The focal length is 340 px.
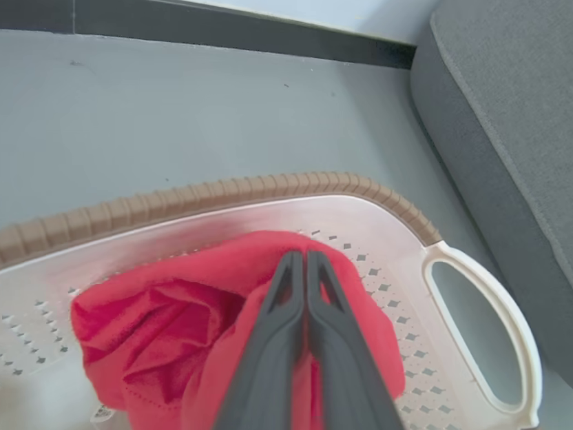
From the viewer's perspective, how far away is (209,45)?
359 millimetres

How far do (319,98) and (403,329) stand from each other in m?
0.290

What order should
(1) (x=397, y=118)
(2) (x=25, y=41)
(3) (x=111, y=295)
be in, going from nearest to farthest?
1. (3) (x=111, y=295)
2. (2) (x=25, y=41)
3. (1) (x=397, y=118)

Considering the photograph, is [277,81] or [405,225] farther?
[277,81]

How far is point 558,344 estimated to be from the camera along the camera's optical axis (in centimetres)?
36.6

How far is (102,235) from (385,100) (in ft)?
1.466

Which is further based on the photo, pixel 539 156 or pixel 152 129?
pixel 539 156

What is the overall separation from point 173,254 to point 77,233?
0.042 metres

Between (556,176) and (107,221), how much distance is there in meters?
0.392

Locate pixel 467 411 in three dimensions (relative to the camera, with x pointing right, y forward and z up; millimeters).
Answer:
(105, 186, -114)

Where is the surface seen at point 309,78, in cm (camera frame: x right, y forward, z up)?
(2.8, 40.7, 16.6)

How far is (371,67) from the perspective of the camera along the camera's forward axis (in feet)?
1.608

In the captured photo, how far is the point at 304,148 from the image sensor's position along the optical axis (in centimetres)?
35.9

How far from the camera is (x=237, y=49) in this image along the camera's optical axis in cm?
36.4

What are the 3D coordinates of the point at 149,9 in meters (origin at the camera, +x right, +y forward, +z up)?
(-0.126, 0.310, 0.188)

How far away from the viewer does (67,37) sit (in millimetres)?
274

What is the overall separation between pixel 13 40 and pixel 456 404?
1.287ft

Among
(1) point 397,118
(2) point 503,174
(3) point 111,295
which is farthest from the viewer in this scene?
(1) point 397,118

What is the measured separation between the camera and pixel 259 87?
0.358m

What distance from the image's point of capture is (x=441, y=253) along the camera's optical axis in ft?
0.588

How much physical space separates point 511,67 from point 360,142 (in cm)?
17.6

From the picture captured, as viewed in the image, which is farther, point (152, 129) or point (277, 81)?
point (277, 81)

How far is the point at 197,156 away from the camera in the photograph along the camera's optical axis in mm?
292
